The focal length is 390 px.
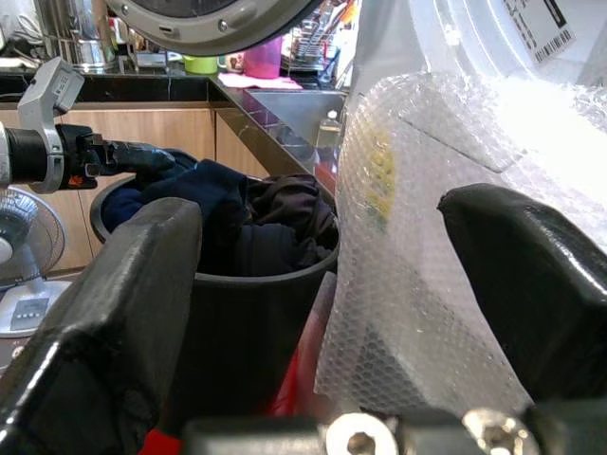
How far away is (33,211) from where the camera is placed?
108.3 centimetres

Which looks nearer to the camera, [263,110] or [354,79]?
[354,79]

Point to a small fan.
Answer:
[23,276]

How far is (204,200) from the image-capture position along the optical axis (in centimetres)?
40.2

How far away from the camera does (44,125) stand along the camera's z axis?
0.334m

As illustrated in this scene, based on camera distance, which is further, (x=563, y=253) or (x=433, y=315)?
(x=433, y=315)

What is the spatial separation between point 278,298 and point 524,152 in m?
0.223

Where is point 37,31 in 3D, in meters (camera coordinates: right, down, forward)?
(-0.765, -0.561, 1.131)

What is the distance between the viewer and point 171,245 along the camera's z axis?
75mm

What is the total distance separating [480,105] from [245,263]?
253mm

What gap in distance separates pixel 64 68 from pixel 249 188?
217 mm

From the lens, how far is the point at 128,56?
1223 mm

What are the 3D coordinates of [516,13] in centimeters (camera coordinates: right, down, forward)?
(12.6, -12.1, 21.9)

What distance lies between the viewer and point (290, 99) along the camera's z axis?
1.134m

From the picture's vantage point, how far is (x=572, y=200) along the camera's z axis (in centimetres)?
17.5

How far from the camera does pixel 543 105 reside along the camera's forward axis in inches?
7.73

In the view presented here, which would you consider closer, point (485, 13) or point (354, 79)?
point (485, 13)

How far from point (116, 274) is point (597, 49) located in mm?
237
